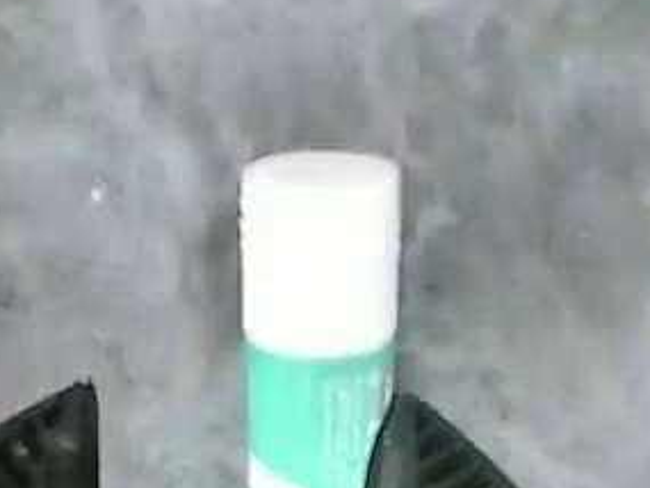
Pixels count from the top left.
The 3D distance between the point at 322,160 and the point at 470,5 comes to 1.1 inches.
The camera is separated from the point at 486,169 by 5.7 inches.
The photo places the point at 327,172 at a depth of 5.2 inches.
The camera's distance to the point at 322,160 comes out to 5.4 inches.
